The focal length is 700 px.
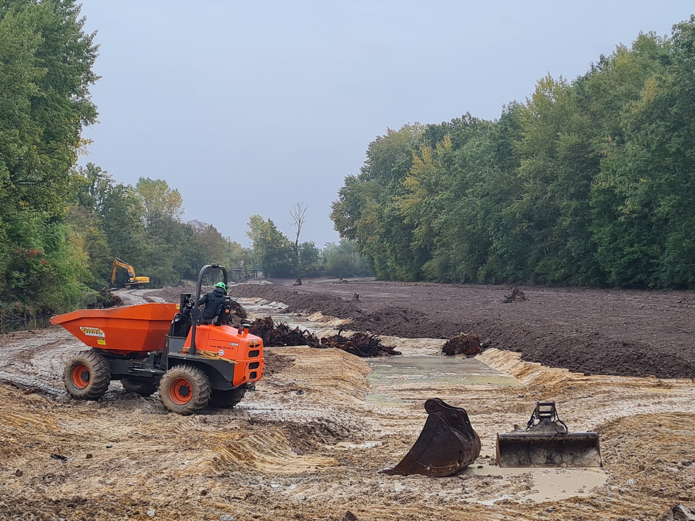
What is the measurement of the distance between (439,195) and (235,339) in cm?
5940

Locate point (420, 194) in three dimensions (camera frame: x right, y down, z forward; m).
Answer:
(7.88, -7.18, 75.19)

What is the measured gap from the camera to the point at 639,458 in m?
7.77

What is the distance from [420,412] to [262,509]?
614 centimetres

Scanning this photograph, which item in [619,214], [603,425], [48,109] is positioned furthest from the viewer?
[619,214]

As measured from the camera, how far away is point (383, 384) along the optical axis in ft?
52.7

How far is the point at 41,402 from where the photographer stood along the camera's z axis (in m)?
10.8

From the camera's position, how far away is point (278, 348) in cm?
2170

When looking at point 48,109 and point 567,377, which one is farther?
point 48,109

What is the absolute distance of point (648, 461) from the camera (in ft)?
24.9

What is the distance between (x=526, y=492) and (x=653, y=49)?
150 ft

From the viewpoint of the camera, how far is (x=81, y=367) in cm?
1151

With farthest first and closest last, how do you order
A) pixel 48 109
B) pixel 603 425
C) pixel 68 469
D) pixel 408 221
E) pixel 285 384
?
pixel 408 221
pixel 48 109
pixel 285 384
pixel 603 425
pixel 68 469

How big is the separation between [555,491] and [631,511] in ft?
2.96

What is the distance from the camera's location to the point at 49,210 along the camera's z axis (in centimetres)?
3108

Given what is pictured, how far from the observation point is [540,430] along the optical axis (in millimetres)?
7848

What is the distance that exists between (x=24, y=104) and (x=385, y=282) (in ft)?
182

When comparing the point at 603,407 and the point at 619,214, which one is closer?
the point at 603,407

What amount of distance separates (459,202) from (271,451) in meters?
55.8

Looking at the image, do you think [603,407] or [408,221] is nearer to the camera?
[603,407]

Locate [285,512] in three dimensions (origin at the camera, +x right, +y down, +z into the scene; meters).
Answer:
(-0.54, 2.20, 6.07)

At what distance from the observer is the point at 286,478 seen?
292 inches

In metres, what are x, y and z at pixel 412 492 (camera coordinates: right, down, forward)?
(0.63, 2.25, 6.75)
